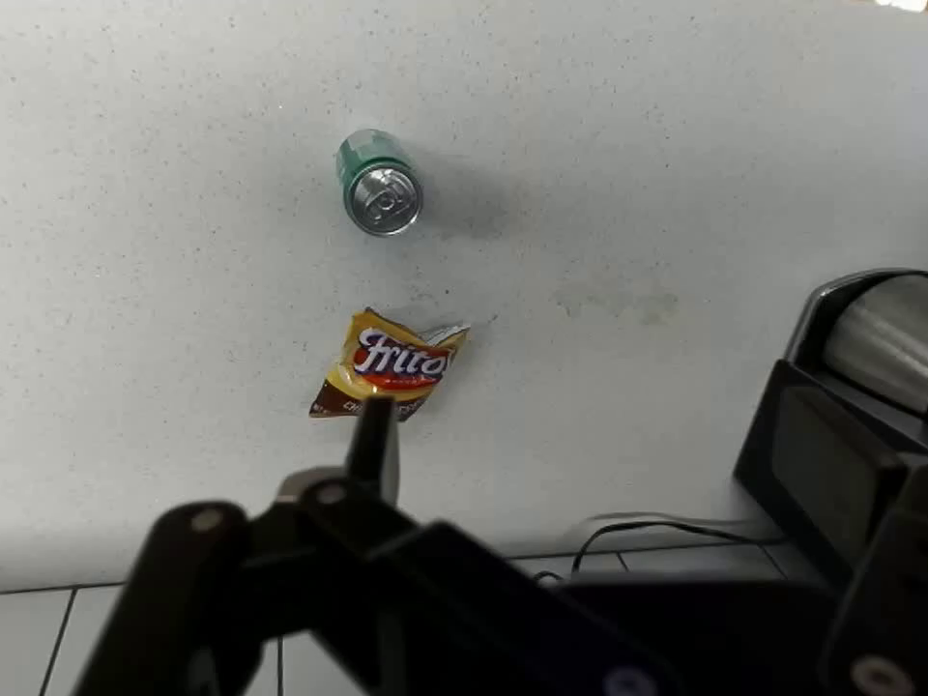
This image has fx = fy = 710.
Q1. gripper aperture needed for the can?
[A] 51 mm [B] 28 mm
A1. A

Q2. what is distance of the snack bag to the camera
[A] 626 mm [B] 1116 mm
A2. A

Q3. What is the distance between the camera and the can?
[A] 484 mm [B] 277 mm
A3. A

